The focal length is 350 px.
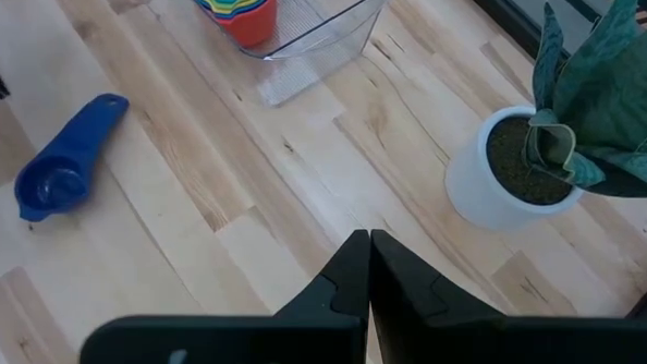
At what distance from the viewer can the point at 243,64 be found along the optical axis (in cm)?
38.1

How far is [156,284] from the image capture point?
1.000ft

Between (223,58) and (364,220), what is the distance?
0.228 metres

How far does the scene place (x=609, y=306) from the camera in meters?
0.320

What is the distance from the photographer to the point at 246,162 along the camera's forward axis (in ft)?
1.133

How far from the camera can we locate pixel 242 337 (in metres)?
0.033

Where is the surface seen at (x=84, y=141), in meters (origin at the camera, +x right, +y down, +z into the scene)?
(-0.212, -0.036, 0.319)

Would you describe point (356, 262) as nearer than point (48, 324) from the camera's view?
Yes

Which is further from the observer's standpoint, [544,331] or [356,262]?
[356,262]

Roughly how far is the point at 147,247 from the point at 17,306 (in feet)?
0.346

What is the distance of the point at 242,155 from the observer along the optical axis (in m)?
0.348

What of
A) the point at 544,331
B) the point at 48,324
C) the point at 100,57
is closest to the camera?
the point at 544,331

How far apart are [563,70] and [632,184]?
0.257ft

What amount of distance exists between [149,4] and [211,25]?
0.074m

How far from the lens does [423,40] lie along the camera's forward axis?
0.408 m

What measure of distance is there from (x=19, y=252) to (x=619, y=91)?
44.9cm

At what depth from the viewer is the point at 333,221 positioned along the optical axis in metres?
0.332

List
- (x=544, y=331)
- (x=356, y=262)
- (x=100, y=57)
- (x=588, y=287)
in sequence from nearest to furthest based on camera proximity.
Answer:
(x=544, y=331)
(x=356, y=262)
(x=588, y=287)
(x=100, y=57)

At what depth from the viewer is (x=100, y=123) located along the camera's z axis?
33.2cm

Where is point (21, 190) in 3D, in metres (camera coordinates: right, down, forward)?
(-0.251, 0.007, 0.300)

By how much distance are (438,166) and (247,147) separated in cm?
19.4

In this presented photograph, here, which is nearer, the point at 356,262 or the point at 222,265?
the point at 356,262

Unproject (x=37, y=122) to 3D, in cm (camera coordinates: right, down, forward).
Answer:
(-27.3, -5.7, 34.5)
